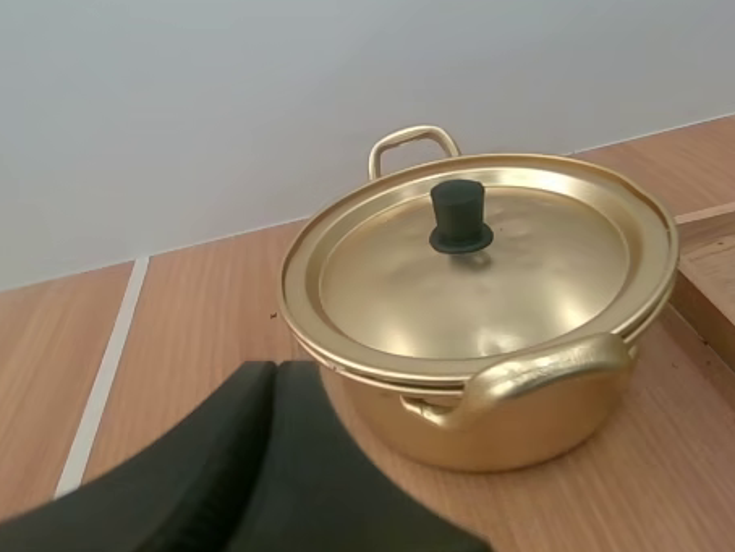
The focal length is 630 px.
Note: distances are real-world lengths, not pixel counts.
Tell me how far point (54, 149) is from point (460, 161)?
288 millimetres

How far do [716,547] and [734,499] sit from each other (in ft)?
0.07

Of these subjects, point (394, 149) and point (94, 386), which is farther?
point (394, 149)

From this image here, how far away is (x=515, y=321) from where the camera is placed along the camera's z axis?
235mm

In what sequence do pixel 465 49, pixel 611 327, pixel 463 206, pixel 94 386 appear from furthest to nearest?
pixel 465 49
pixel 94 386
pixel 463 206
pixel 611 327

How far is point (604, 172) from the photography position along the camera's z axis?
0.991 ft

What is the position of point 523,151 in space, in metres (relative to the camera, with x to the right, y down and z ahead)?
(0.120, -0.097, 0.485)

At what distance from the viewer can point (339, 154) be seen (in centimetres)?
46.5

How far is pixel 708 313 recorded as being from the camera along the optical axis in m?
0.30

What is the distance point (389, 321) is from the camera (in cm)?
25.1

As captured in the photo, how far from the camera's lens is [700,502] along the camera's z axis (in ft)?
0.79

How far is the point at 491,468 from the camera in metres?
0.26

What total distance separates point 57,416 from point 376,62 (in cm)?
30.0

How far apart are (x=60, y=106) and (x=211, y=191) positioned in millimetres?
119

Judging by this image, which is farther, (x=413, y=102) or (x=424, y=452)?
(x=413, y=102)

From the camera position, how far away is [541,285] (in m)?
0.25

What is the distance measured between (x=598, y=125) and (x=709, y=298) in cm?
22.6

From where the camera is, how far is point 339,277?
287 millimetres

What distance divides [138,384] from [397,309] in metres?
0.19

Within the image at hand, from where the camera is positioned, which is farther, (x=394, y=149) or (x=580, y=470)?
(x=394, y=149)

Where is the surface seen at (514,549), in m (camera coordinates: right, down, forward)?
(0.054, 0.100, 0.240)

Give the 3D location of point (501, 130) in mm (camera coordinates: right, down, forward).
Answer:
(100, -110, 472)

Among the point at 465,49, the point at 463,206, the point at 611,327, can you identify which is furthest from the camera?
the point at 465,49
